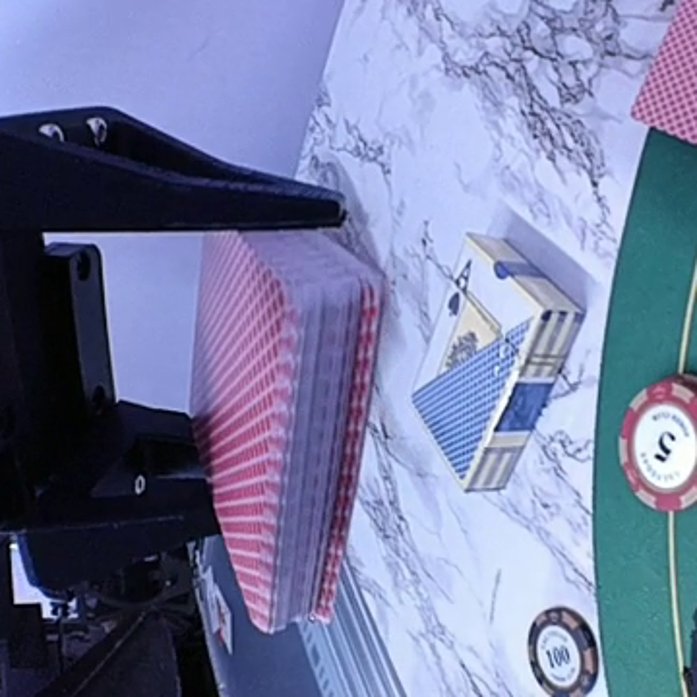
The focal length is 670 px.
The blue-patterned card box: how long?
Options: 0.039 meters | 0.095 meters | 0.061 meters | 0.025 meters
0.095 meters
What's the distance to the blue-patterned card box from the camera position?
Options: 0.254 meters | 0.555 meters | 0.172 meters | 0.376 meters
0.254 meters
